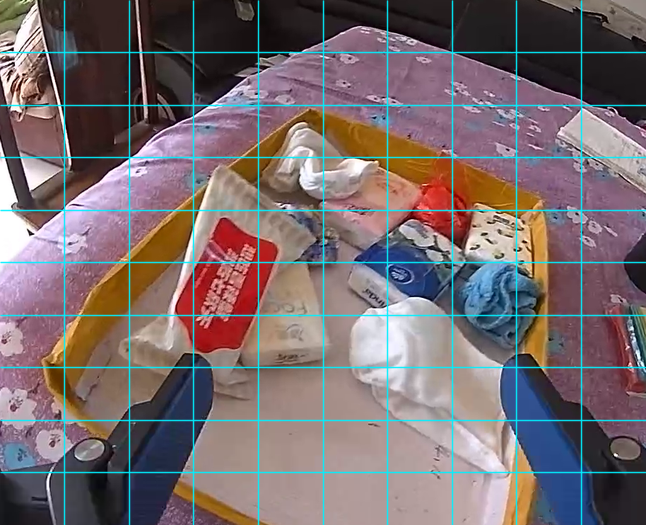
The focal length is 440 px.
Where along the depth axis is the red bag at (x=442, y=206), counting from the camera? 320 millimeters
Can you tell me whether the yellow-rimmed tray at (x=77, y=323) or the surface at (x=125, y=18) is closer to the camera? the yellow-rimmed tray at (x=77, y=323)
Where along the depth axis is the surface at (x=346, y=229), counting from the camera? 307 millimeters
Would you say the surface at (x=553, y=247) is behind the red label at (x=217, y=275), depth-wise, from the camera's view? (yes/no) yes
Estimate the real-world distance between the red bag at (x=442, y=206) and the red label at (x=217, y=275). 182 millimeters
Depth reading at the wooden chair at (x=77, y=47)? 631 millimeters
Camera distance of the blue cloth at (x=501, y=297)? 252 millimeters
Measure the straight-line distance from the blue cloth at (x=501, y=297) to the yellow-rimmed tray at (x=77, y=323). 239 millimeters
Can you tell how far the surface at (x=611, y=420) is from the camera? 240 millimeters
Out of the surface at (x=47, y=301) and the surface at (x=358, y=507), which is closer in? the surface at (x=358, y=507)
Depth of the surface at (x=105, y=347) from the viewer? 213 millimeters
